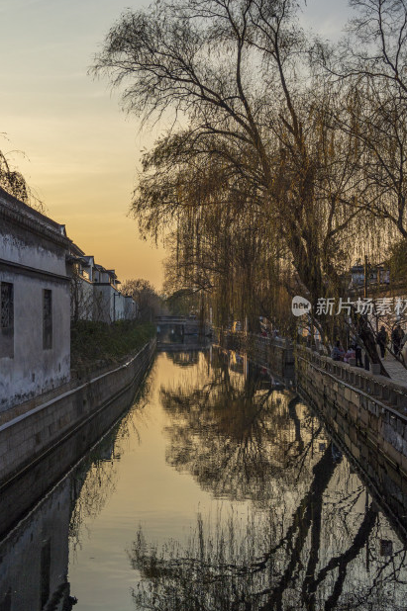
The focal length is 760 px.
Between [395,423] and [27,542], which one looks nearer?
[27,542]

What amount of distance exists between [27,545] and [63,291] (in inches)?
396

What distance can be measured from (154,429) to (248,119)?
9.43m

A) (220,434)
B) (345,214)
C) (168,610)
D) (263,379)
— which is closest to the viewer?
(168,610)

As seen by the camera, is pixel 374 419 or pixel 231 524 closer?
pixel 231 524

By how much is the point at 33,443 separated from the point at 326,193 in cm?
648

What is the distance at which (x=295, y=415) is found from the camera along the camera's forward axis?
2110cm

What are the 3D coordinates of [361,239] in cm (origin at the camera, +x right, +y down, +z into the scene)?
(227, -94, 1095)

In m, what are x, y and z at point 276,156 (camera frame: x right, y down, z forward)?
(1.07, -2.19, 11.20)

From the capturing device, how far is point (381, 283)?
43.6 ft

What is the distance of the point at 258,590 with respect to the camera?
24.4ft

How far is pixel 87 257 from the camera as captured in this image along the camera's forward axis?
149ft

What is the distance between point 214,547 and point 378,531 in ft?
7.16

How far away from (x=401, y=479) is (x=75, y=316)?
1828 cm

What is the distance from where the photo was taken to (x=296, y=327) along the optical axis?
15445 millimetres

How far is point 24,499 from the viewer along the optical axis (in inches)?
426

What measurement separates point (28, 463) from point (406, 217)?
23.4ft

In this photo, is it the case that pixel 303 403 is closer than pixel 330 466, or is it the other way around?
pixel 330 466

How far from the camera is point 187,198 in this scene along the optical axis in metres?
10.8

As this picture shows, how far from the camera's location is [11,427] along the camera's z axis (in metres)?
11.4

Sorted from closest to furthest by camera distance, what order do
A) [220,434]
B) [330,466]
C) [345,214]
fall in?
1. [345,214]
2. [330,466]
3. [220,434]

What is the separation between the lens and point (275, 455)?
15262 mm

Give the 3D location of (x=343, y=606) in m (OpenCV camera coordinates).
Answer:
(1.29, 2.80, 7.10)
